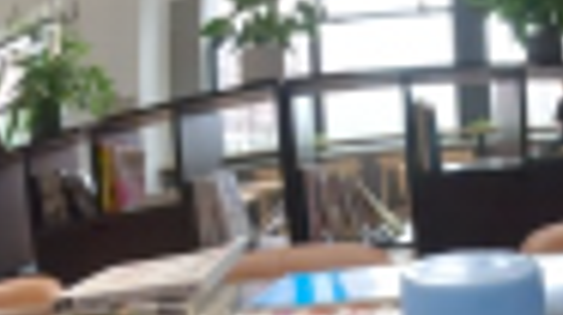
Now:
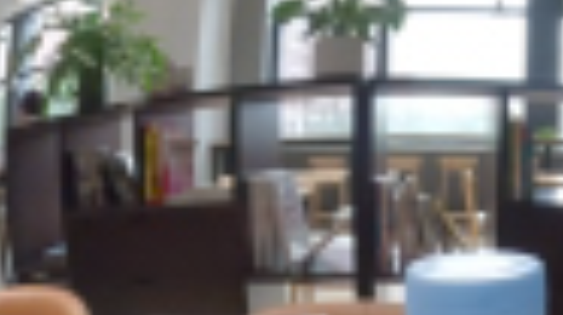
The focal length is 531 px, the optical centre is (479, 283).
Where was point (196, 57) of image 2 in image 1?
[138, 81]
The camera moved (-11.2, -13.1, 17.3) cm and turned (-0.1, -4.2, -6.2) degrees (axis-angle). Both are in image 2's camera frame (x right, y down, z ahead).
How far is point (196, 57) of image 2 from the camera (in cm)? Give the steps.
Match in image 1: (138, 81)
Lens distortion: too large to triangulate
Depth ≈ 460.1 cm
